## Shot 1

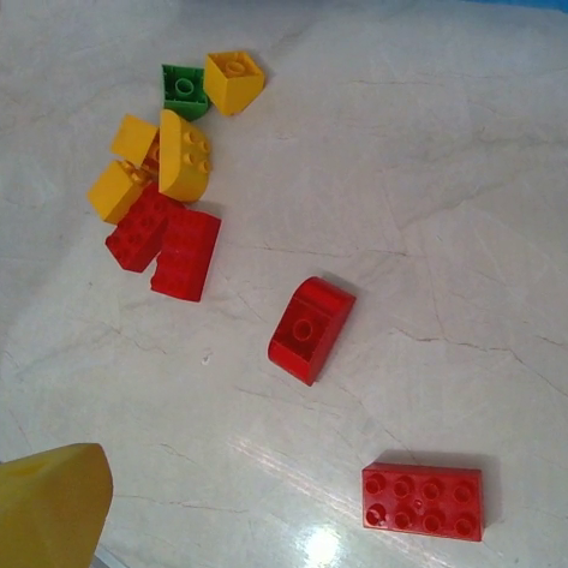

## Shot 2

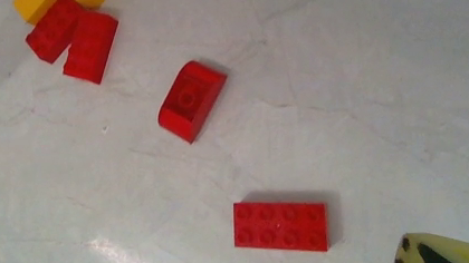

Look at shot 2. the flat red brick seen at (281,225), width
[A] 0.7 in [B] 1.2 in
B

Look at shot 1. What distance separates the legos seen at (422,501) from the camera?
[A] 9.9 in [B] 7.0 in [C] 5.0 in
A

